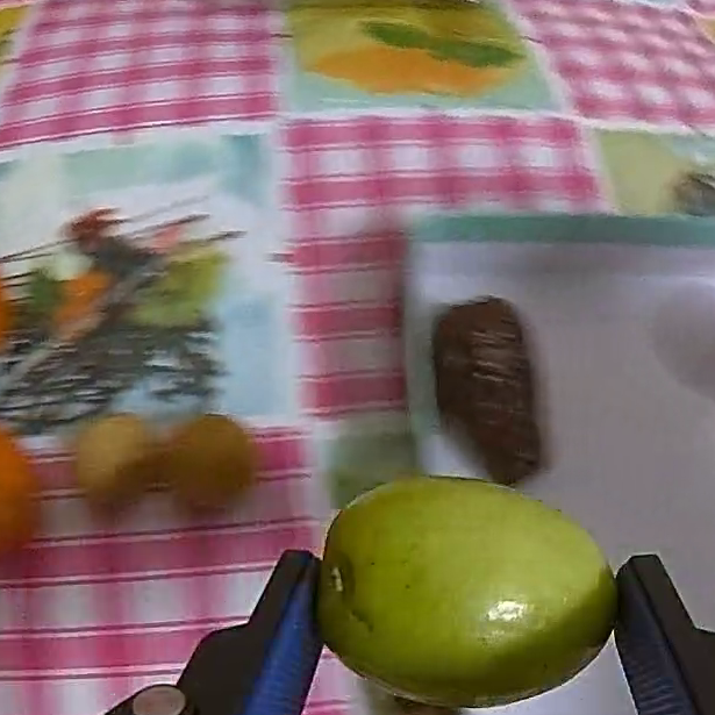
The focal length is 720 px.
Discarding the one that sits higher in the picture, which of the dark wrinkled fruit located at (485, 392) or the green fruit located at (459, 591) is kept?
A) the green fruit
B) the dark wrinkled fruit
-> A) the green fruit
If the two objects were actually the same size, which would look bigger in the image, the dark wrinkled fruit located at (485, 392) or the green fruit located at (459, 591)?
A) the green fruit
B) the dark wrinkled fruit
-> A) the green fruit
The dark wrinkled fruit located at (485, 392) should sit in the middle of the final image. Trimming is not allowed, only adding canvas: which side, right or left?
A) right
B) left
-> A) right
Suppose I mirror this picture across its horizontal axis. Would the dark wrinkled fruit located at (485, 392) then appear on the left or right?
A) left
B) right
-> B) right
